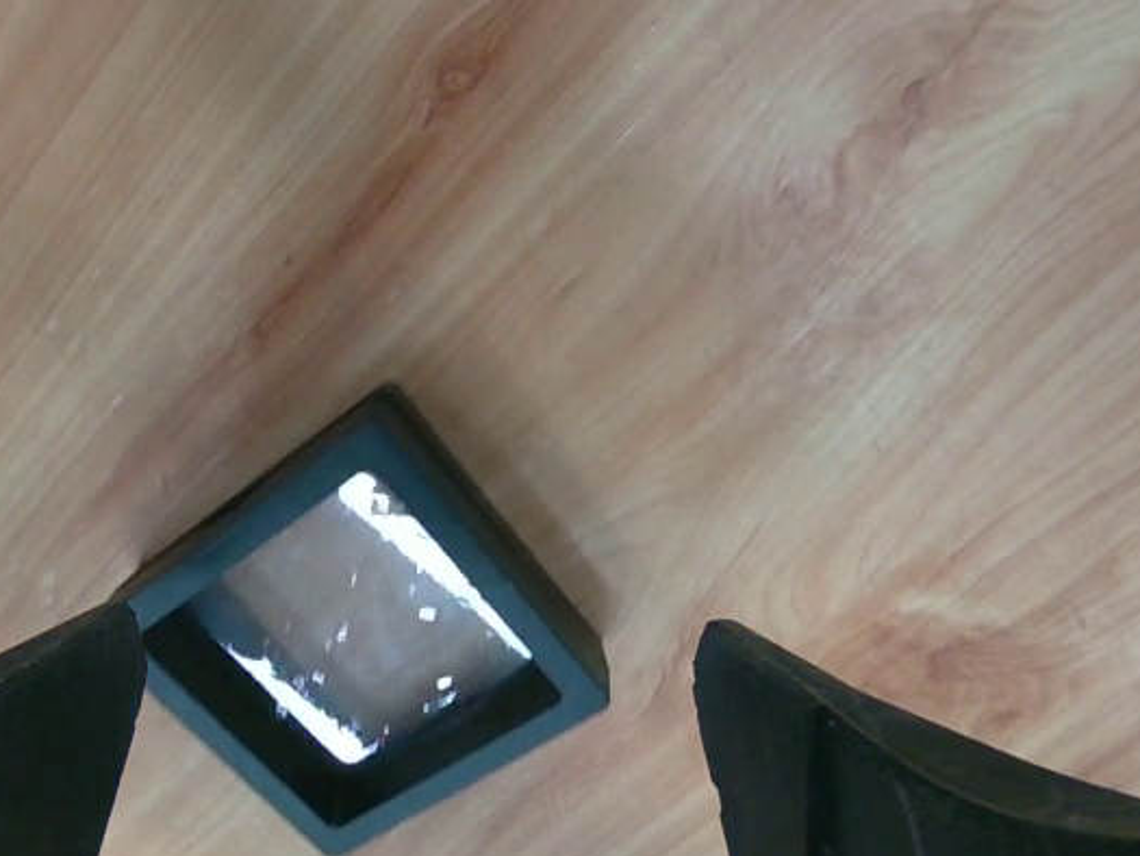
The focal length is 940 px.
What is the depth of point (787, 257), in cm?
15.3
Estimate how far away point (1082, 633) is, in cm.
17.7
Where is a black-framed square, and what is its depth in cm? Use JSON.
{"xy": [368, 685], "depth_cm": 18.4}
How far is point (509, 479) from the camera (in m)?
0.173
